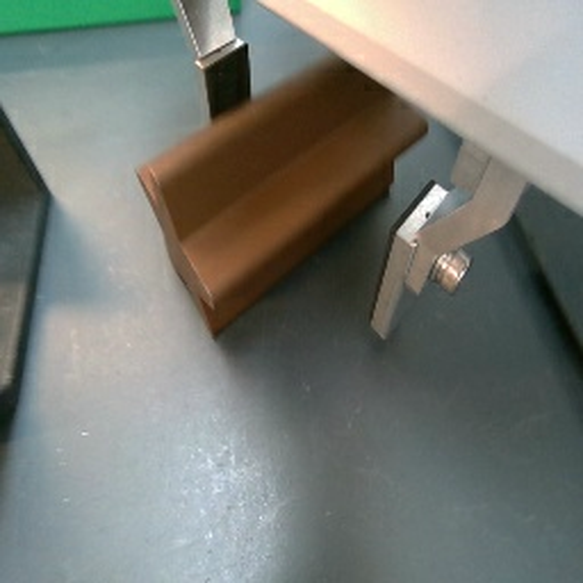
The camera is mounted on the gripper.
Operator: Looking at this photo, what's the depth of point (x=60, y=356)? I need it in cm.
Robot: 13.5 centimetres.
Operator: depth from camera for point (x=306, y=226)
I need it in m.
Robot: 0.120 metres.
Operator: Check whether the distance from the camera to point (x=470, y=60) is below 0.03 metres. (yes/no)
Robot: No.
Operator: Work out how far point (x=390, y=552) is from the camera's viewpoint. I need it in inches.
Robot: 4.3 inches.
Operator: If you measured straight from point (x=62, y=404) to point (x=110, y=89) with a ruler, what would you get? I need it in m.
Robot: 0.141 metres.
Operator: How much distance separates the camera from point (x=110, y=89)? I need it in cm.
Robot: 20.2 centimetres.
